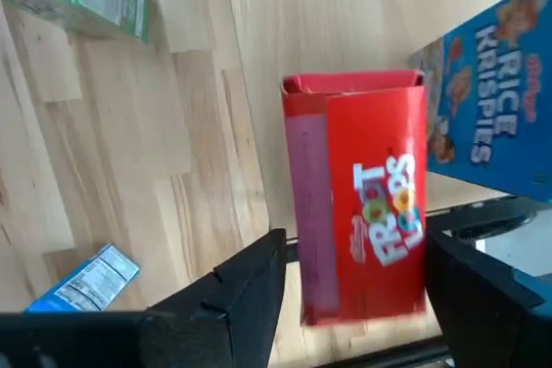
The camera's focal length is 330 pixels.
how far r the fingers from the blue box at (x=523, y=102)
Answer in cm.
7.7 cm
